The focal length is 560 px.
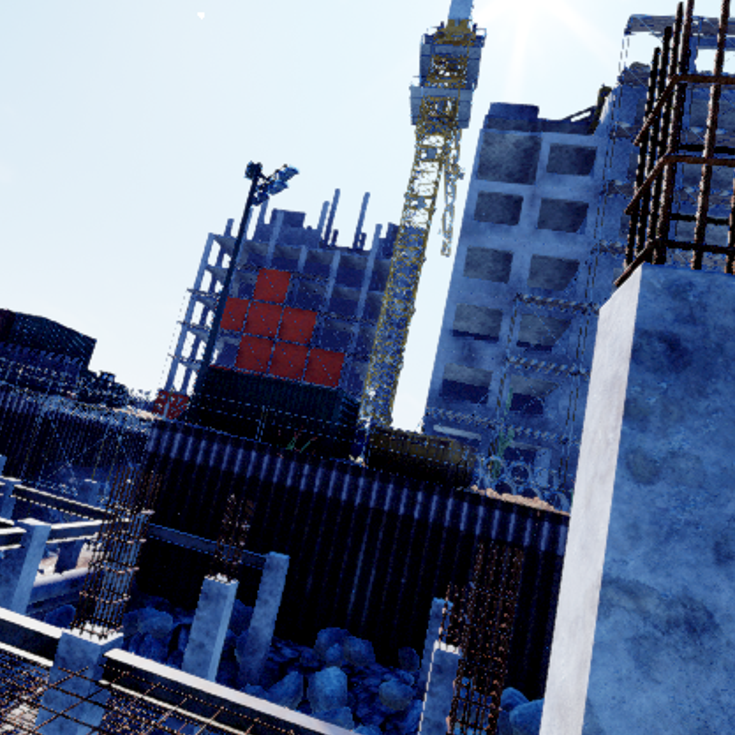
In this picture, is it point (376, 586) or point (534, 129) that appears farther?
point (534, 129)

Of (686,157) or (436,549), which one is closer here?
(686,157)

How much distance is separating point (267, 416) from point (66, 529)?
28.9ft

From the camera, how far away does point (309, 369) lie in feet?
197

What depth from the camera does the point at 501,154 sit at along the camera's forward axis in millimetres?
41609

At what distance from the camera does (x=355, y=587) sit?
1885cm

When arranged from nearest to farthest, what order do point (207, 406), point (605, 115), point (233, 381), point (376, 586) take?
1. point (376, 586)
2. point (207, 406)
3. point (233, 381)
4. point (605, 115)

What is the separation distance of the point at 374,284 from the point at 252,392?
47061mm

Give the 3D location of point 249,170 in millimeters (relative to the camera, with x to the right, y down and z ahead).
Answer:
(-5033, -8303, 23099)

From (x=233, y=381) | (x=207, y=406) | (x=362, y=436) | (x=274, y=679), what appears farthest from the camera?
(x=362, y=436)

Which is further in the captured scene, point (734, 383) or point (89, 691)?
point (89, 691)

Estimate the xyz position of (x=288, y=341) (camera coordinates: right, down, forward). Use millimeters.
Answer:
(-8876, -2923, 60795)

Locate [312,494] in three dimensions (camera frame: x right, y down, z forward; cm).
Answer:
(-199, 440, 1964)

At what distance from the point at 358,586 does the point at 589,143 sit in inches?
1291

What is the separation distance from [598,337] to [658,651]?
4.64 ft

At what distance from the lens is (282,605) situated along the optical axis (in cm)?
1909

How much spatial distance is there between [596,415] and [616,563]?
2.36 feet

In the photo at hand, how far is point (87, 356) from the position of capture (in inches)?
1660

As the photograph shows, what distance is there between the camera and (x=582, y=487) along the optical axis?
2.71 metres

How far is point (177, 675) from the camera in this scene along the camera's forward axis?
7259 millimetres

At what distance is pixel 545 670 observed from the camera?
17.9 metres

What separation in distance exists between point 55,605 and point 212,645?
1012 centimetres

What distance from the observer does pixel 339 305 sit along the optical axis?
2658 inches
